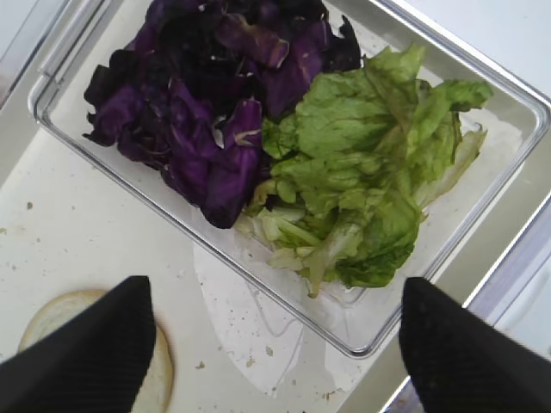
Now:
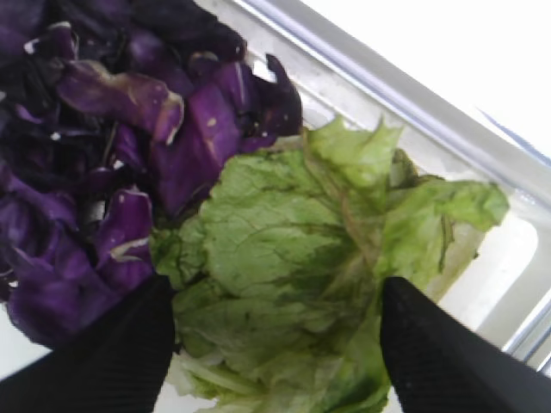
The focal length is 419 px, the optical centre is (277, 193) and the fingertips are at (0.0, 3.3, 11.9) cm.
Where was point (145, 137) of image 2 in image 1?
[261, 68]
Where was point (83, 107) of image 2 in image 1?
[228, 44]
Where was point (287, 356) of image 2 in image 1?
[348, 191]
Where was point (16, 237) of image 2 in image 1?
[180, 120]
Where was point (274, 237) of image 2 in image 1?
[341, 125]
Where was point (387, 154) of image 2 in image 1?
[417, 62]
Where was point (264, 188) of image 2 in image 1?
[337, 94]
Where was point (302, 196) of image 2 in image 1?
[362, 100]
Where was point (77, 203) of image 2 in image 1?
[213, 109]
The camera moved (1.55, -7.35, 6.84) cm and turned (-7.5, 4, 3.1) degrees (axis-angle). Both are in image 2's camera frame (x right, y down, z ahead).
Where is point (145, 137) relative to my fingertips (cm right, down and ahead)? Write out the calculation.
Same point in image 1: (261, 68)
Lens distortion: small
Corrected for the turn = (261, 68) rotated by (7.5, -4, -3.1) degrees = (221, 6)
Shift in y = 6 - 137 = -131 px
Pixels from centre = 6 - 193 = -187 px
Depth = (focal length * move down - pixels from centre * move ahead) / shift = (419 * (-7.35) - (-187) * 6.84) / (-131) = (-3079.65 - (-1279.08)) / (-131) = -1800.57 / (-131) = 13.7 cm
Right of the camera = (x - centre x) * depth / focal length = (145 - 277) * 13.7 / 419 = -4.3 cm
Down from the camera = (y - centre y) * depth / focal length = (137 - 193) * 13.7 / 419 = -1.8 cm
From the fingertips = (right, down, depth) - fingertips = (-4.3, -1.8, 13.7) - (0.0, 3.3, 11.9) = (-4.3, -5.1, 1.8) cm
Would the fingertips close on that exact spot? no
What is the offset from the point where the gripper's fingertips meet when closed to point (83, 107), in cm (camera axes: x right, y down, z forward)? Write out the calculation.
Same point in image 1: (228, 44)
Lens distortion: small
Corrected for the turn = (228, 44) rotated by (7.5, -4, -3.1) degrees = (184, -19)
Shift in y = -19 - 107 = -126 px
Pixels from centre = -19 - 193 = -212 px
Depth = (focal length * move down - pixels from centre * move ahead) / shift = (419 * (-7.35) - (-212) * 6.84) / (-126) = (-3079.65 - (-1450.08)) / (-126) = -1629.57 / (-126) = 12.9 cm
Right of the camera = (x - centre x) * depth / focal length = (83 - 277) * 12.9 / 419 = -6.0 cm
Down from the camera = (y - centre y) * depth / focal length = (107 - 193) * 12.9 / 419 = -2.6 cm
From the fingertips = (right, down, depth) - fingertips = (-6.0, -2.6, 12.9) - (0.0, 3.3, 11.9) = (-6.0, -5.9, 1.0) cm
Would the fingertips close on that exact spot? no
